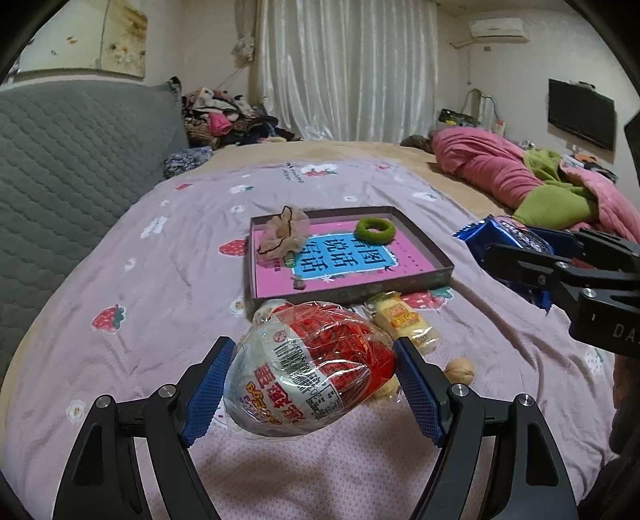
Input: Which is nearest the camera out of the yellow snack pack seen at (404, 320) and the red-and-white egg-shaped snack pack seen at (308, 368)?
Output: The red-and-white egg-shaped snack pack
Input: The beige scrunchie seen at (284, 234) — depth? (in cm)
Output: 40.4cm
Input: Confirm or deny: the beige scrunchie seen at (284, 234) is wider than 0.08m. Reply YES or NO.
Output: YES
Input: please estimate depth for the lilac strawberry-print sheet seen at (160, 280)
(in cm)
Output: 34.6cm
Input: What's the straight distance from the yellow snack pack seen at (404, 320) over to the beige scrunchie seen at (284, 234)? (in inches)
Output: 9.4in
